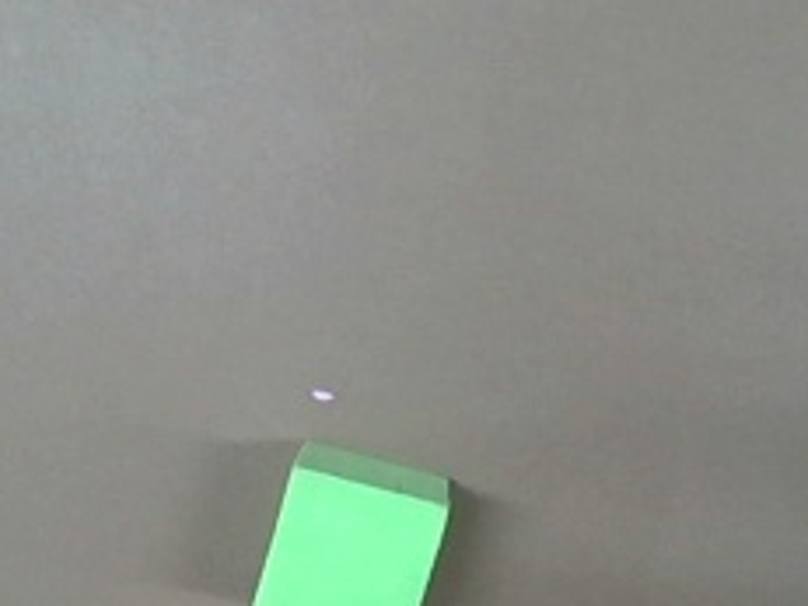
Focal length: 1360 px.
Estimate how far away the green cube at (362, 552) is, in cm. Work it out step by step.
Physical size: about 5.8 cm
Endpoints: (278, 528), (429, 572)
Size in the image = sqrt((429 - 278)^2 + (572 - 528)^2) = 157 px
Distance from the camera = focal length * physical size / size in the image = 1360 * 5.8 / 157 = 50.2 cm
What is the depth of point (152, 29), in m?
0.545
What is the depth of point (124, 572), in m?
0.569
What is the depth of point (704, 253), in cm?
54.1
